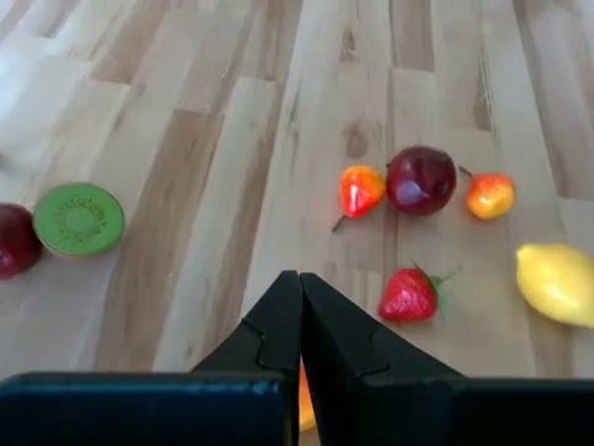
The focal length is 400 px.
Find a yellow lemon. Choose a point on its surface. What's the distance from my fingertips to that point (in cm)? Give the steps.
Where the fingertips would meet: at (295, 296), depth ~ 11.0 cm
Yellow lemon: at (562, 278), depth ~ 23.3 cm
Ahead = object depth - fingertip depth = 23.3 - 11.0 = 12.3 cm
Right of the fingertips ~ 16.8 cm
Down from the fingertips ~ 1.2 cm
Distance = sqrt(ahead**2 + right**2 + down**2) = sqrt(12.3**2 + 16.8**2 + 1.2**2) = 20.9 cm
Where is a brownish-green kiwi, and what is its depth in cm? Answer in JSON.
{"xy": [78, 214], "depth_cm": 24.3}
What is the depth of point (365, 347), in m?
0.065
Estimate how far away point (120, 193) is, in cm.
29.1
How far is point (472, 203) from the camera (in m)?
0.283
